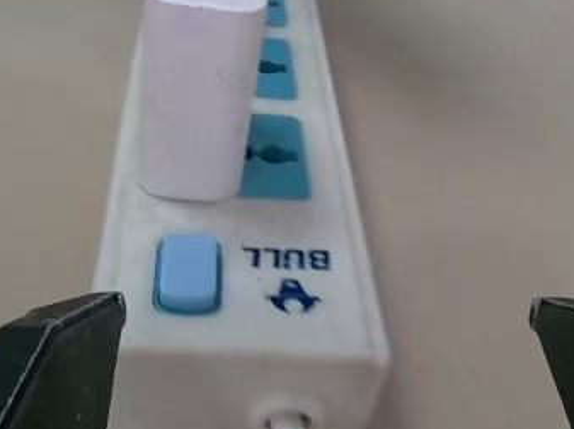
- If the camera swivels sideways, in which direction, right or left, is the charger near (198, 62) lost before it is ever centred? Answer in JSON.
- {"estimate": "right"}
- Suppose the planner mirrors the frame horizontally. Which side, left or right, holds the blue switch near (186, 274)? Answer in JSON.
- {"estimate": "right"}
- Would shoving the charger near (198, 62) leftward bring it closer to the middle of the picture? Answer in JSON.
- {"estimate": "no"}
